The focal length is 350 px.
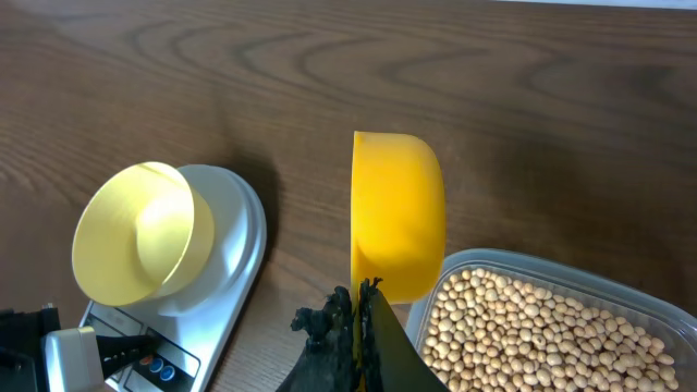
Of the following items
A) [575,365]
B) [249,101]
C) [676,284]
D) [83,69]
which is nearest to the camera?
[575,365]

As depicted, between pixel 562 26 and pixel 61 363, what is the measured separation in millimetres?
469

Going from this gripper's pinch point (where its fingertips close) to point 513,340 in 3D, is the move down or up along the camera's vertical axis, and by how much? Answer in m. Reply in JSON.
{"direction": "down", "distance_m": 0.055}

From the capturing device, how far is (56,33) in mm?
568

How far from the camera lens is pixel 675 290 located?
24.4 centimetres

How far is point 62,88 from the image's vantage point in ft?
1.68

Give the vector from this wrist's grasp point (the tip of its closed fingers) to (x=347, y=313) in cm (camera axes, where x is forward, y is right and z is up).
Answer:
(-0.9, 0.1, 0.6)

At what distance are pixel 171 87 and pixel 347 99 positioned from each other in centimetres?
24.1

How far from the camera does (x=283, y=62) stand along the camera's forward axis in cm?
41.4

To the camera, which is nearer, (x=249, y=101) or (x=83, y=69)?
(x=249, y=101)

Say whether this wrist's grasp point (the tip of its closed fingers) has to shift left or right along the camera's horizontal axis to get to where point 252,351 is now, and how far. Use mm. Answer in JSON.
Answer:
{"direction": "left", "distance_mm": 81}

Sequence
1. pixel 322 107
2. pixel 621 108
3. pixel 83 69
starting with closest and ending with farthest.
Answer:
pixel 621 108 → pixel 322 107 → pixel 83 69

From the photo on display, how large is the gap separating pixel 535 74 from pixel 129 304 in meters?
0.40

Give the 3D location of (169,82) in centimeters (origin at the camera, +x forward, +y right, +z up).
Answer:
(45.5, -22.8, 14.5)

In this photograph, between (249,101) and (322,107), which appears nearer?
(322,107)

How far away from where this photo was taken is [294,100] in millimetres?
391

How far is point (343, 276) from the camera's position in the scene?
31.0 cm

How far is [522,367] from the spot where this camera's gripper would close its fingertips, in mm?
170

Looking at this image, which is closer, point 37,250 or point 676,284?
point 676,284

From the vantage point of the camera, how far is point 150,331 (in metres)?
0.32

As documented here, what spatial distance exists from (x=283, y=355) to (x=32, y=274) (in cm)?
32.9

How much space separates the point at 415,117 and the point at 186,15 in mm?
372

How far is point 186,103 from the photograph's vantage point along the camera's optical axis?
432 millimetres

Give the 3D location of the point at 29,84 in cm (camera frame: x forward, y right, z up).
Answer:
(53.7, -48.3, 16.9)

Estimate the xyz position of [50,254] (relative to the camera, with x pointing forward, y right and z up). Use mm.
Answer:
(407, -343, -70)

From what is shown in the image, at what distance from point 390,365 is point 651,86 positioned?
0.36m

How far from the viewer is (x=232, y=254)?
11.93 inches
